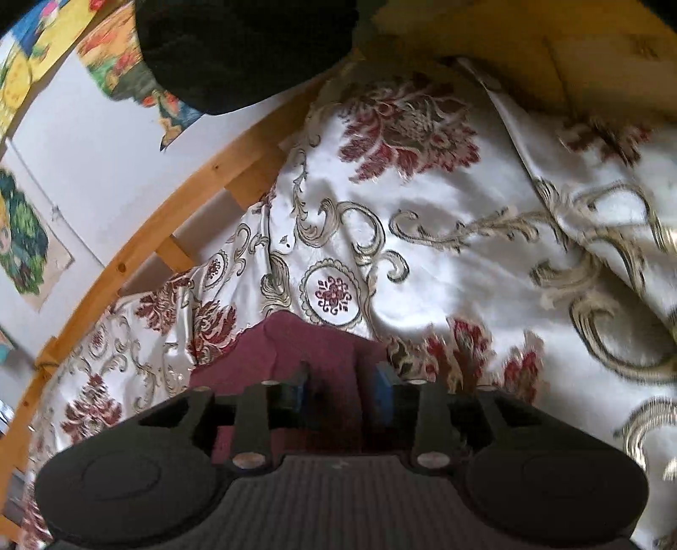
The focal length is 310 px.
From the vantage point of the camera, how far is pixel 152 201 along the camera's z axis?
1.760ft

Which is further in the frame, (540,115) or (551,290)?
(540,115)

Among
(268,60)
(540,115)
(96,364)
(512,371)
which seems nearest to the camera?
(512,371)

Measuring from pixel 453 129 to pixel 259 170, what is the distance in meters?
0.35

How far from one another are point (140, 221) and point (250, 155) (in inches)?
11.26

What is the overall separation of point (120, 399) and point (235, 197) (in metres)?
0.42

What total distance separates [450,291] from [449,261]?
0.104 feet

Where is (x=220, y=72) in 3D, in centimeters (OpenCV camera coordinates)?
(-11.6, -21.1, 23.0)

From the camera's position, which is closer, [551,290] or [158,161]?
[551,290]

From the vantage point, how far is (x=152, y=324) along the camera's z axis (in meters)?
0.52

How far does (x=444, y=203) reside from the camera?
244mm

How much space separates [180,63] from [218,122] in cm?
29.7

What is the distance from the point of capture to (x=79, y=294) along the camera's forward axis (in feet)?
1.90

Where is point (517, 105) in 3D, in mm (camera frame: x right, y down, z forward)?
(152, -163, 205)

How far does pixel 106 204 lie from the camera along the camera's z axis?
20.10 inches

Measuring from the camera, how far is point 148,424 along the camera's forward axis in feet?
0.22

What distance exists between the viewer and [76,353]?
1.582 ft

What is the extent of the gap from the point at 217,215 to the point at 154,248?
5.50 inches

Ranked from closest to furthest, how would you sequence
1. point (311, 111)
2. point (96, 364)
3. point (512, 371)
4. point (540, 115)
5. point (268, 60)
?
point (512, 371) → point (540, 115) → point (268, 60) → point (311, 111) → point (96, 364)

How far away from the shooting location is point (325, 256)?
12.48 inches

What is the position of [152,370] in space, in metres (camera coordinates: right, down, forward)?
(-0.322, 0.131, 0.453)

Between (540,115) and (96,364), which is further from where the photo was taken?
(96,364)

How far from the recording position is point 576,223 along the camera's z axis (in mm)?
148
